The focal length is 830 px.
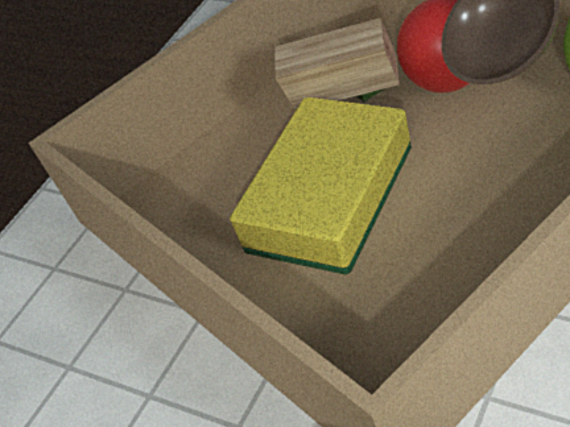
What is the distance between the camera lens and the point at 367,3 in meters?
0.668

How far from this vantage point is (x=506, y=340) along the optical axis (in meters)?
0.406

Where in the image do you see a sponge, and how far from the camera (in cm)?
(323, 185), 49.9 cm

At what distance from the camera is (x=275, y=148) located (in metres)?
0.532

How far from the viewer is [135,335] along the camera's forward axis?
504 millimetres

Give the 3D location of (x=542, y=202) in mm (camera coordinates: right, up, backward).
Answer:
(157, 7, -492)

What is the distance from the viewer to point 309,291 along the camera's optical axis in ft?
1.607

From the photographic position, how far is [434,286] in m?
0.470

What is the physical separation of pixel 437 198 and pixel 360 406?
7.90 inches

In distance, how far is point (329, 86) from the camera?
0.552 meters

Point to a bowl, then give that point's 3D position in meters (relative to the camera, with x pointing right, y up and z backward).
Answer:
(500, 25), at (0.138, 0.120, -0.522)

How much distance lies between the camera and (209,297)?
0.430 m

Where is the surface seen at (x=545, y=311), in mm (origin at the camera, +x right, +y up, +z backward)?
(137, -52, -425)
